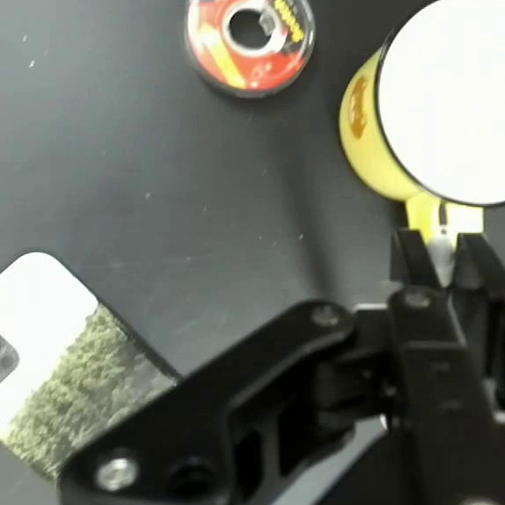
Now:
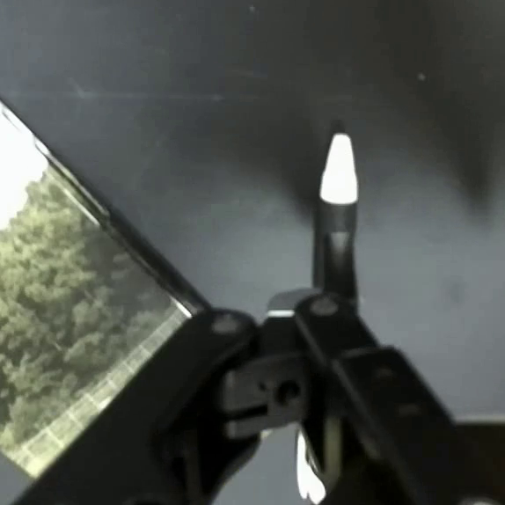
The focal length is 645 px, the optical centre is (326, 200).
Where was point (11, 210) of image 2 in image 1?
[77, 333]
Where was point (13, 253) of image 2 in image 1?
[77, 359]
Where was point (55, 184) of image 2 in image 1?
[101, 315]
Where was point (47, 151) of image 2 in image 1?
[96, 298]
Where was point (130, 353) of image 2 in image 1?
hidden
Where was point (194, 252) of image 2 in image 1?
[180, 351]
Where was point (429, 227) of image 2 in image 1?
hidden
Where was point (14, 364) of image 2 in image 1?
[75, 433]
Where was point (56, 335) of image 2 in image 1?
[101, 411]
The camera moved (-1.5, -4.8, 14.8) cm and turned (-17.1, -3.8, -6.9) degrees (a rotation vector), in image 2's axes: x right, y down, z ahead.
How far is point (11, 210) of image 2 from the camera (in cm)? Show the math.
Same point in image 1: (77, 333)
Lens distortion: small
Corrected for the turn = (77, 333) rotated by (17.1, 3.8, 6.9) degrees = (125, 111)
Shift in x = 125 − 11 = 114 px
Pixels from centre = 125 − 326 = -201 px
Depth = (focal length × move right − pixels from centre × move ahead) ÷ shift = (645 × (-1.5) − (-201) × 14.8) ÷ 114 = (-967.5 − (-2974.8)) ÷ 114 = 2007.3 ÷ 114 = 17.6 cm
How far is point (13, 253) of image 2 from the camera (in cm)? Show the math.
Same point in image 1: (77, 359)
Lens distortion: small
Corrected for the turn = (77, 359) rotated by (17.1, 3.8, 6.9) degrees = (125, 135)
Shift in y = 135 − 253 = -118 px
Pixels from centre = 135 − 200 = -65 px
Depth = (focal length × move down − pixels from centre × move ahead) ÷ shift = (645 × (-4.8) − (-65) × 14.8) ÷ (-118) = (-3096 − (-962)) ÷ (-118) = -2134 ÷ (-118) = 18.1 cm
